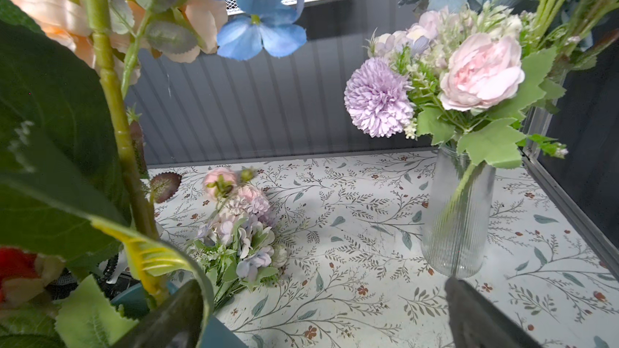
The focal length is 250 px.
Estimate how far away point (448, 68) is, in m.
0.201
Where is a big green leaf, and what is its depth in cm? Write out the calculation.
Pixel: (490, 144)
Endpoints: (461, 137), (516, 144)
Size in pixels = √((516 - 461)² + (144 - 137)²) = 55 px
True size ≈ 4.3 cm
Distance = focal length × true size / size in pixels = 250 × 4.3 / 55 = 19.5 cm
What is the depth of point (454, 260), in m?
0.349
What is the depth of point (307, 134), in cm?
68.1
